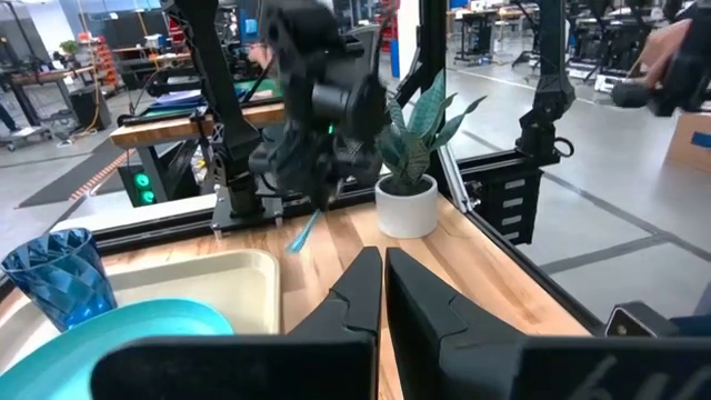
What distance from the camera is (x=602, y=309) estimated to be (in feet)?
4.894

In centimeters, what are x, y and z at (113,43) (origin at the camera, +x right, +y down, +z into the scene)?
(-312.8, -203.7, 456.0)

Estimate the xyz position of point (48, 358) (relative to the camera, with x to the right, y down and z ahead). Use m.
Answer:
(-0.339, 0.170, 0.390)

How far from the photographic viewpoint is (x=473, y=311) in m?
0.068

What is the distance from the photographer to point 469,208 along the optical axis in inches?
24.70

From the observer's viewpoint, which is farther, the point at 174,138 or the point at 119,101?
the point at 119,101

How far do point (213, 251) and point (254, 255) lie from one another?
97 mm

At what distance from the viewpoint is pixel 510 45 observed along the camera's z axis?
557.2cm

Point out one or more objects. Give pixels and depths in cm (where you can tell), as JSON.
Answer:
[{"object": "blue handle", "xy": [302, 235]}, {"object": "spiky plant", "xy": [413, 167], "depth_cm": 54.3}]

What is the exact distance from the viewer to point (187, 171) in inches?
85.71

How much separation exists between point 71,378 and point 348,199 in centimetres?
46.3

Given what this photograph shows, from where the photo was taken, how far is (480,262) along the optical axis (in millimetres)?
502

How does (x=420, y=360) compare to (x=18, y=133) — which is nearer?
(x=420, y=360)

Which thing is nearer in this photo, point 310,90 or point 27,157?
point 310,90

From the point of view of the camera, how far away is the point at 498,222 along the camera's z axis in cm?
77.2

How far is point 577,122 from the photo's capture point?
11.881 ft

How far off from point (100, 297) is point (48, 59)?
5.589 meters

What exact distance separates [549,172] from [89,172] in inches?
161.79
